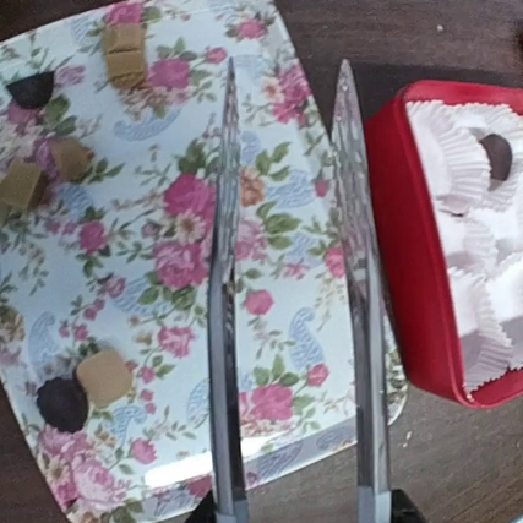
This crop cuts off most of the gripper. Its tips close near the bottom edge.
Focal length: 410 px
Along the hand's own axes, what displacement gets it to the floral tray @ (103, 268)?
To bring the fingertips to the floral tray, the gripper must move 4.2 inches to the left, 0.6 inches up and 5.0 inches forward.

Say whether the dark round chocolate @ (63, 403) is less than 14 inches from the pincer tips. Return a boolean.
true

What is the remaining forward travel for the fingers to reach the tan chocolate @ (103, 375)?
Along the tool axis, the tan chocolate @ (103, 375) sits beyond the tool tip by 3.8 inches.

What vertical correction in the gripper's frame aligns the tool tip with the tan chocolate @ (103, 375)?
The up/down offset of the tan chocolate @ (103, 375) from the tool axis, in the gripper frame, is 1.2 inches down.

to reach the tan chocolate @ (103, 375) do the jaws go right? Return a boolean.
false

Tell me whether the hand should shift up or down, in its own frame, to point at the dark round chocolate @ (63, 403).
To aim directly at the dark round chocolate @ (63, 403), the end effector must shift, in its own frame, down.

